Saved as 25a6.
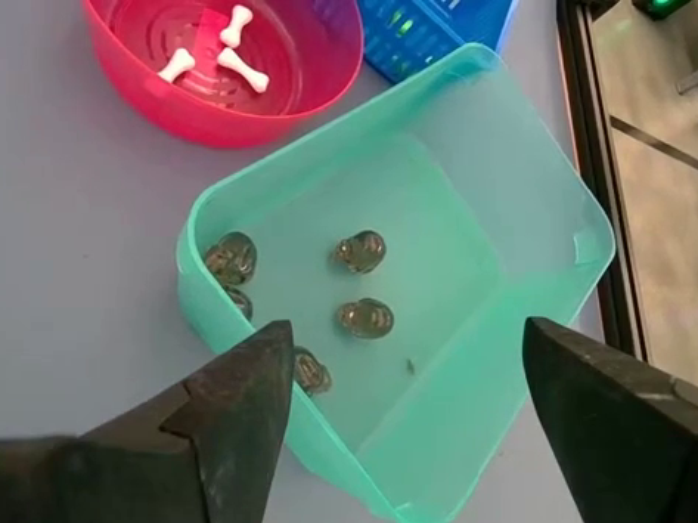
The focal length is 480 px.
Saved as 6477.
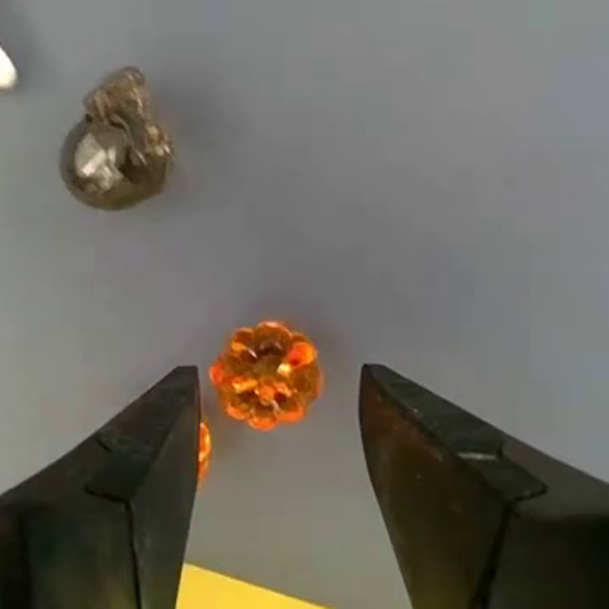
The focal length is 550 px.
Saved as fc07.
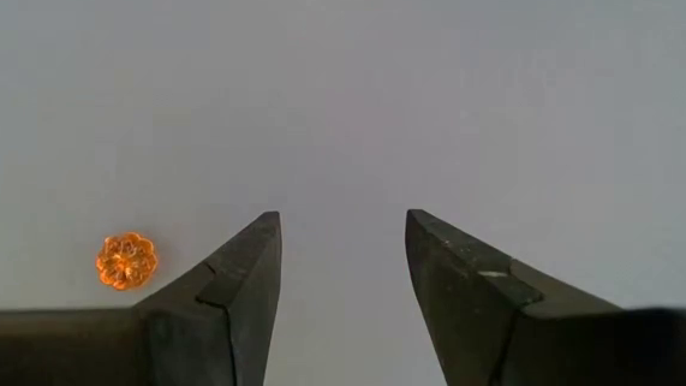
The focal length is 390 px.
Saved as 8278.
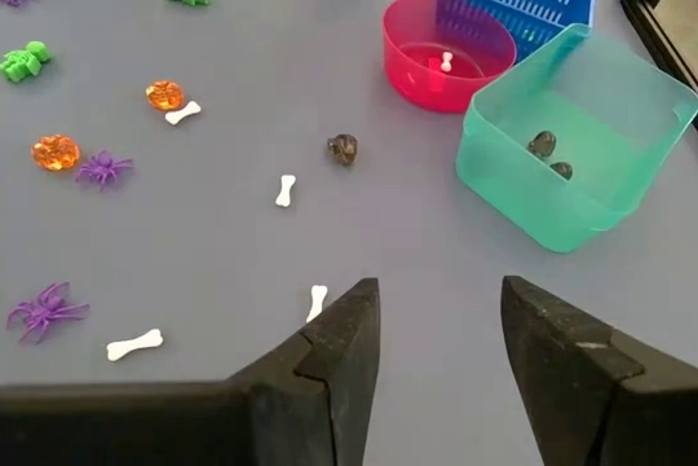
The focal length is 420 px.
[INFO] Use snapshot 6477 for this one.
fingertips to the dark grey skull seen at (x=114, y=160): 6 cm
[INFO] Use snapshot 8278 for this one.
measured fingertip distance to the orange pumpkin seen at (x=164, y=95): 29 cm
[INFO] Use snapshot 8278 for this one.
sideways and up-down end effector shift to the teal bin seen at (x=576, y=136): right: 15 cm, up: 0 cm
